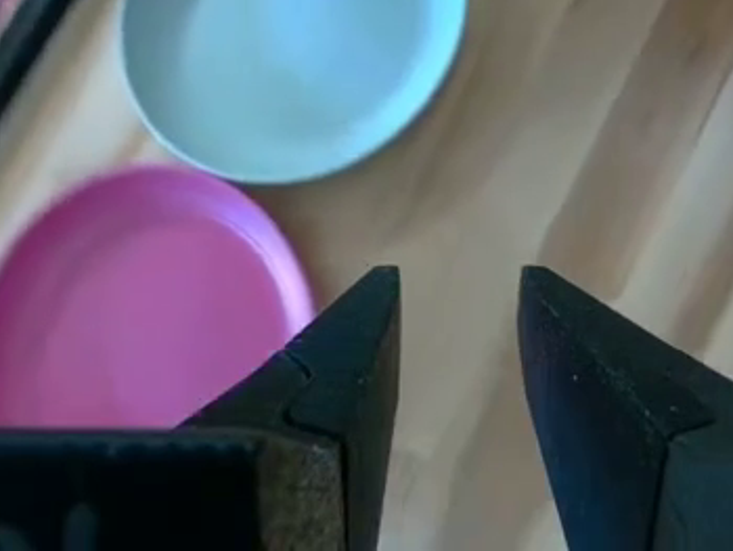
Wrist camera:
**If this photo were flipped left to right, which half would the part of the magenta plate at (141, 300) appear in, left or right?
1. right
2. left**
1

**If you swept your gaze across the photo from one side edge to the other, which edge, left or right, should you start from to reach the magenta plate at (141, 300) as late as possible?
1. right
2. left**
1

